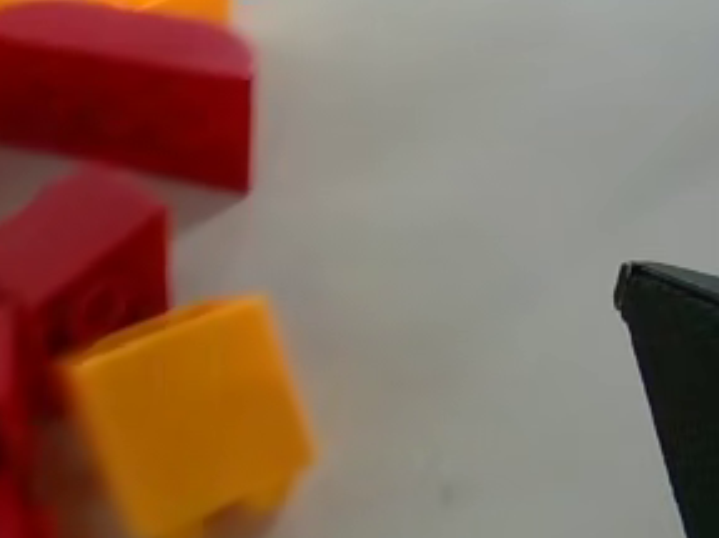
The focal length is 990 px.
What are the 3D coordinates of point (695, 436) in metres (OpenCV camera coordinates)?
(0.030, 0.015, 0.094)

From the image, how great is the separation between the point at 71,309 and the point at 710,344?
0.096m

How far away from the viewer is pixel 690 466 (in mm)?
95

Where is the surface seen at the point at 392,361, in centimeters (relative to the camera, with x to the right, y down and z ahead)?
(0.5, 1.5, 16.7)

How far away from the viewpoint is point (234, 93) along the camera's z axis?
189 millimetres

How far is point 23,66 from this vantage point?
194 mm

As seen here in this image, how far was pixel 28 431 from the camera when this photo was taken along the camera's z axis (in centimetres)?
14.6

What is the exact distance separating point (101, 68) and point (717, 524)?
0.144 meters

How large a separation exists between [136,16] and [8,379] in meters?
0.095

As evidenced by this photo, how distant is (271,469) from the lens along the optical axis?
0.146 metres

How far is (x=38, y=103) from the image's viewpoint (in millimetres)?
200

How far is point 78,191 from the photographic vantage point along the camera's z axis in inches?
6.39

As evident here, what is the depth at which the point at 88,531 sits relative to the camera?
14.3cm

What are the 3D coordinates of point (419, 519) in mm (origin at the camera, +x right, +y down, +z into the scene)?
(8, 36, 147)

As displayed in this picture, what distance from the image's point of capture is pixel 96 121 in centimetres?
20.0
